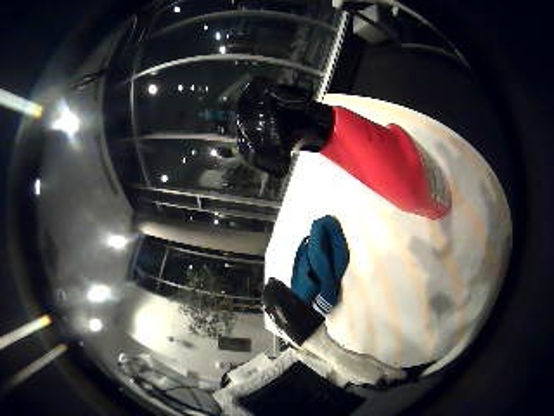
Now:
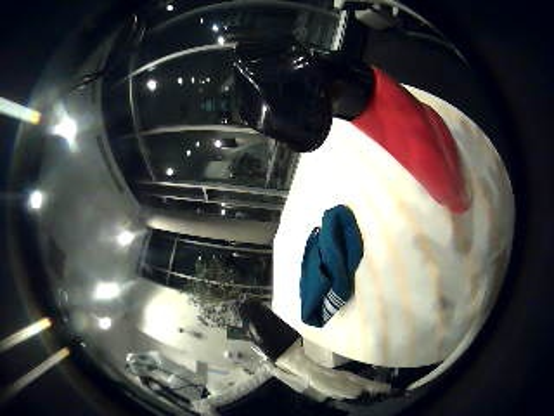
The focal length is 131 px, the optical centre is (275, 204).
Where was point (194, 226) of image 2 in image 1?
[187, 234]
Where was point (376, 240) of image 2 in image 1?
[361, 247]
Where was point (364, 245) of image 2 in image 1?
[350, 252]
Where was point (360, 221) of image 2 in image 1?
[346, 230]
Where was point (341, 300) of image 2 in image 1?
[329, 304]
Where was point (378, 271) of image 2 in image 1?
[363, 276]
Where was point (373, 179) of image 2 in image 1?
[357, 191]
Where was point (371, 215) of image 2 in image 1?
[356, 225]
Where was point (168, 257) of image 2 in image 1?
[160, 264]
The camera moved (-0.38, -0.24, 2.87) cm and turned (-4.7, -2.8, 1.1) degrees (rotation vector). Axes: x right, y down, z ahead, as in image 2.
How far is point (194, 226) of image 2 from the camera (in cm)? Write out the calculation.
Match in image 1: (187, 234)
Lens distortion: too large to triangulate
Estimated depth ≈ 295.6 cm
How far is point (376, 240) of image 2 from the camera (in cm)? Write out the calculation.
Match in image 1: (361, 247)
Lens distortion: too large to triangulate
Estimated depth ≈ 23.9 cm
